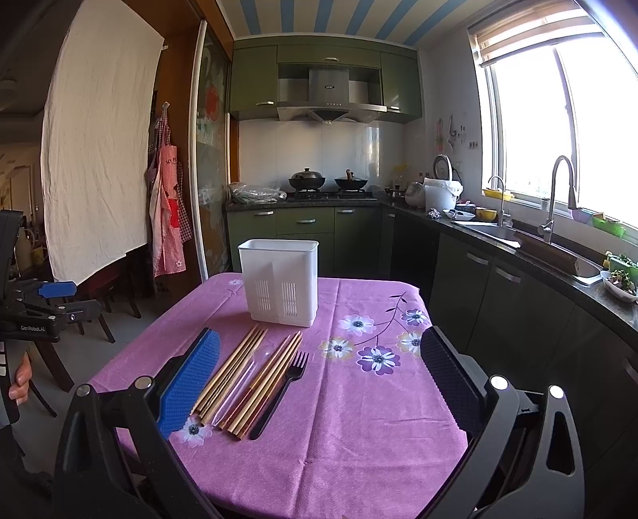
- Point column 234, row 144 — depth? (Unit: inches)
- 80.7 inches.
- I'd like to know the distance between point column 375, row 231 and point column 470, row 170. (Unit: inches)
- 37.3 inches.
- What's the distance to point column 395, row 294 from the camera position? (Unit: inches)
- 23.3 inches.
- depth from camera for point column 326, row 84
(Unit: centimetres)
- 177.5 centimetres.
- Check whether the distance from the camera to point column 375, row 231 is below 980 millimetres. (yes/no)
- No.
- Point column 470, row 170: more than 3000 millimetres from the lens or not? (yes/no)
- No.
